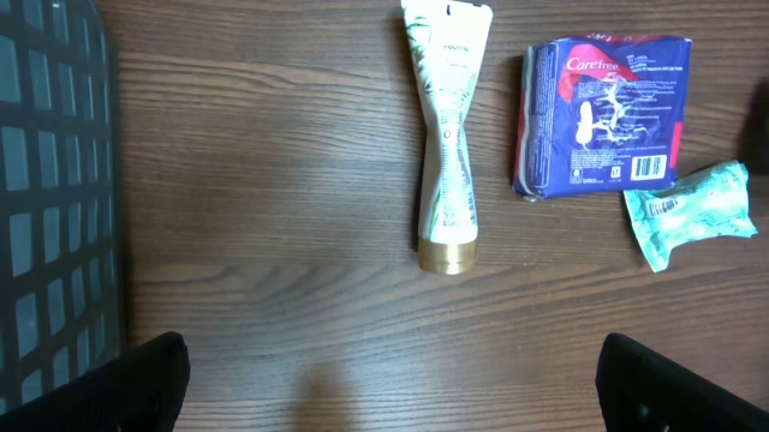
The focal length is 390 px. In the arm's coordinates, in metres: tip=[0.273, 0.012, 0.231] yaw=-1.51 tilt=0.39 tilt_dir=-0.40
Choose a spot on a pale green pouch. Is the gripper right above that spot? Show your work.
Pale green pouch: at (685, 214)
Spot straight below the gripper: (334, 225)
Gap right in the picture ~ 0.320 m
Gap up in the picture ~ 0.011 m
Picture right, in the arm's axes = (cos(yaw), sin(yaw)) = (cos(-1.51), sin(-1.51)) = (0.061, -0.998)
Picture up, in the arm's axes = (-sin(yaw), cos(yaw)) = (0.998, 0.061)
Move = gap right * picture right + gap up * picture up = 0.320 * (0.061, -0.998) + 0.011 * (0.998, 0.061) = (0.030, -0.319) m
Target = tip + move = (0.273, 0.012) + (0.030, -0.319) = (0.303, -0.307) m
Distance to move = sqrt(0.030**2 + (-0.319)**2) = 0.320 m
Lined up (within 0.02 m)? 0.320 >= 0.02, so no
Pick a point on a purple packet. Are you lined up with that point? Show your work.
Purple packet: at (604, 82)
Spot straight below the gripper: (334, 225)
Gap right in the picture ~ 0.197 m
Gap up in the picture ~ 0.114 m
Picture right, in the arm's axes = (cos(yaw), sin(yaw)) = (cos(-1.51), sin(-1.51)) = (0.061, -0.998)
Picture up, in the arm's axes = (-sin(yaw), cos(yaw)) = (0.998, 0.061)
Move = gap right * picture right + gap up * picture up = 0.197 * (0.061, -0.998) + 0.114 * (0.998, 0.061) = (0.126, -0.190) m
Target = tip + move = (0.273, 0.012) + (0.126, -0.190) = (0.399, -0.178) m
Distance to move = sqrt(0.126**2 + (-0.190)**2) = 0.228 m
Lined up (within 0.02 m)? 0.228 >= 0.02, so no
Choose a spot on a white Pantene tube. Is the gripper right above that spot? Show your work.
White Pantene tube: at (447, 24)
Spot straight below the gripper: (334, 225)
Gap right in the picture ~ 0.081 m
Gap up in the picture ~ 0.154 m
Picture right, in the arm's axes = (cos(yaw), sin(yaw)) = (cos(-1.51), sin(-1.51)) = (0.061, -0.998)
Picture up, in the arm's axes = (-sin(yaw), cos(yaw)) = (0.998, 0.061)
Move = gap right * picture right + gap up * picture up = 0.081 * (0.061, -0.998) + 0.154 * (0.998, 0.061) = (0.159, -0.071) m
Target = tip + move = (0.273, 0.012) + (0.159, -0.071) = (0.432, -0.059) m
Distance to move = sqrt(0.159**2 + (-0.071)**2) = 0.174 m
Lined up (within 0.02 m)? 0.174 >= 0.02, so no
